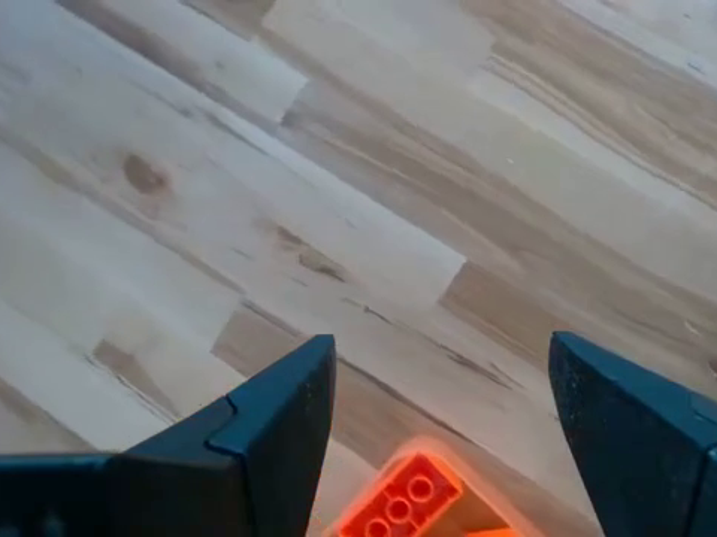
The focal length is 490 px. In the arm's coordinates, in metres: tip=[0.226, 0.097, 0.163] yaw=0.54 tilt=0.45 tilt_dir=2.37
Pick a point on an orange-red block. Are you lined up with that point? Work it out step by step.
Orange-red block: pixel (404, 497)
Going straight down, the gripper lands at: (456, 324)
Offset right in the picture ≈ -0.027 m
Offset up in the picture ≈ -0.085 m
Picture right, in the arm's axes = (cos(yaw), sin(yaw)) = (cos(0.54), sin(0.54)) = (0.858, 0.514)
Picture up, in the arm's axes = (-sin(yaw), cos(yaw)) = (-0.514, 0.858)
Move = offset right · picture right + offset up · picture up = -0.027 · (0.858, 0.514) + (-0.085) · (-0.514, 0.858) = (0.021, -0.087) m
New position = tip + move = (0.226, 0.097) + (0.021, -0.087) = (0.247, 0.010) m
Distance to move = √(0.021² + (-0.087)²) = 0.089 m
Lined up (within 0.02 m)? 0.089 ≥ 0.02, so no
